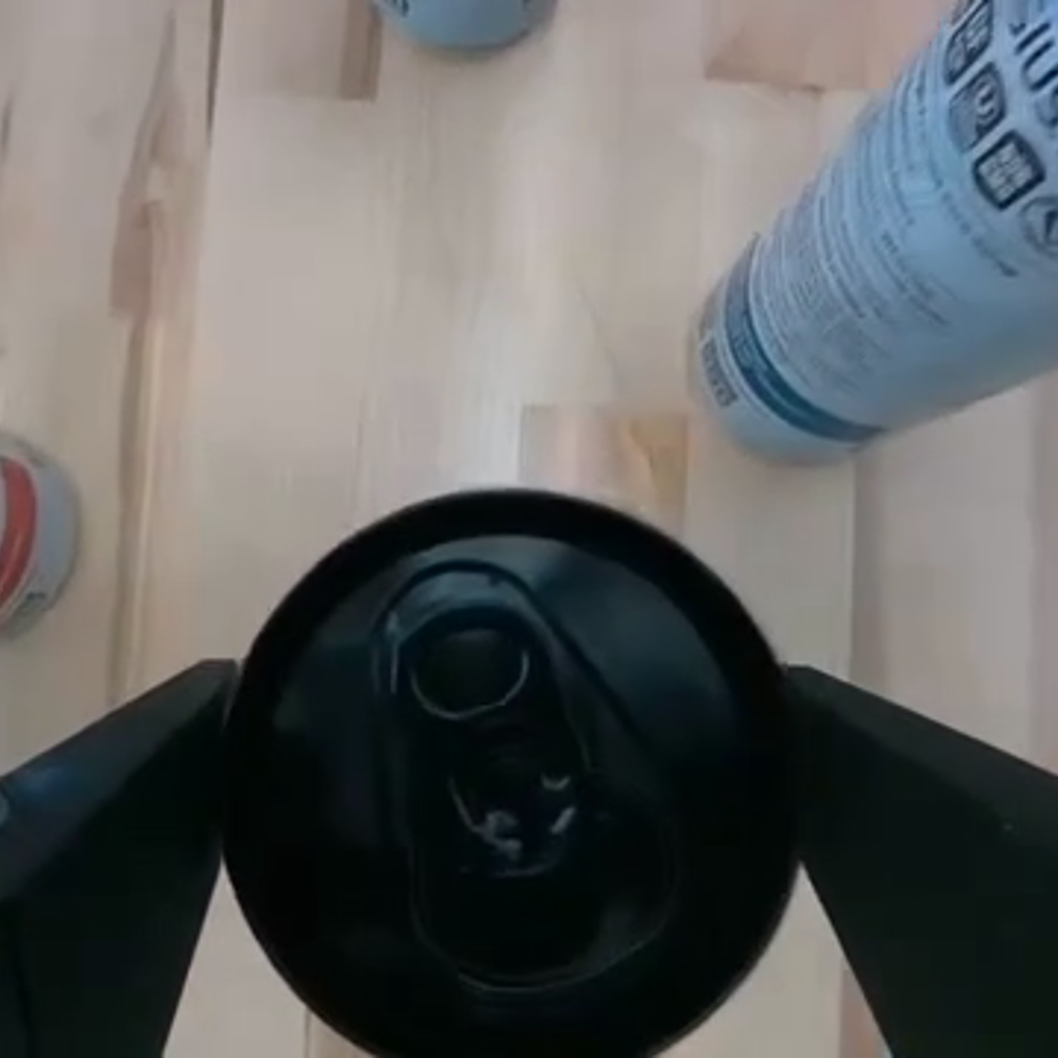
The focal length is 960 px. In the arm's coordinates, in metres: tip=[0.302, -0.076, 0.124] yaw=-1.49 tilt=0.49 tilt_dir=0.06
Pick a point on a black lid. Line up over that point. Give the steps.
Black lid: at (512, 841)
Spot straight below the gripper: (507, 703)
Error right in the picture ≈ -0.002 m
Error up in the picture ≈ -0.011 m
Picture right, in the arm's axes = (cos(yaw), sin(yaw)) = (cos(-1.49), sin(-1.49)) = (0.081, -0.997)
Picture up, in the arm's axes = (-sin(yaw), cos(yaw)) = (0.997, 0.081)
Move = error right × picture right + error up × picture up = -0.002 × (0.081, -0.997) + (-0.011) × (0.997, 0.081) = (-0.011, 0.001) m
Target = tip + move = (0.302, -0.076) + (-0.011, 0.001) = (0.291, -0.075) m
Distance to move = √((-0.011)² + 0.001²) = 0.011 m
Lined up to begin with (within 0.02 m)? 0.011 < 0.02, so yes
